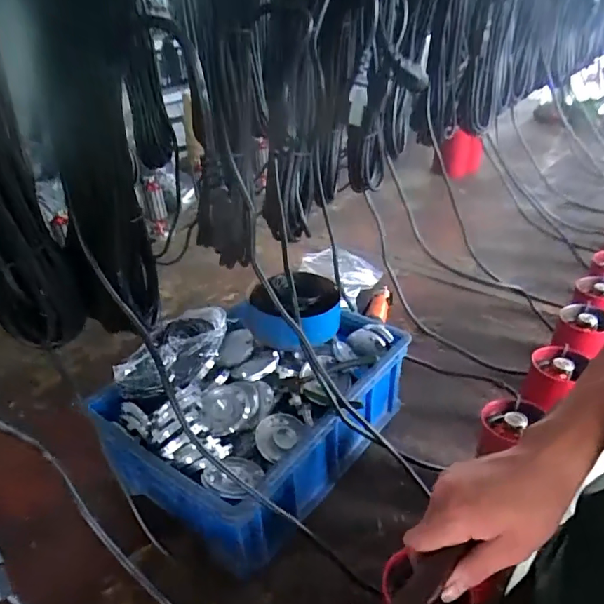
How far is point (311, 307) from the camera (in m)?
0.742
